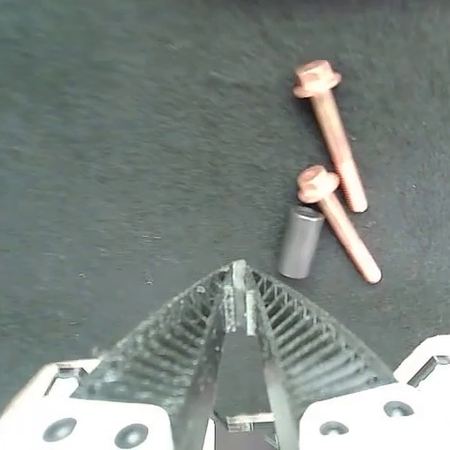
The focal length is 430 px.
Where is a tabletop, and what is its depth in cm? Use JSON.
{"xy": [102, 141], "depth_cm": 19.0}
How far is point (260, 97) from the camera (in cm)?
18.9
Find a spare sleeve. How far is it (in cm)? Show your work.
Pixel: (300, 242)
Edge pixels: (291, 277), (309, 207)
Span in the image = √((309 − 291)² + (277 − 207)²) = 72 px
Actual span ≈ 3.8 cm
Distance from the camera = focal length × actual span ÷ span in the image = 430 × 3.8 ÷ 72 = 22.7 cm
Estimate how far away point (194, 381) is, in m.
0.088
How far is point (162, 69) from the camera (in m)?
0.182
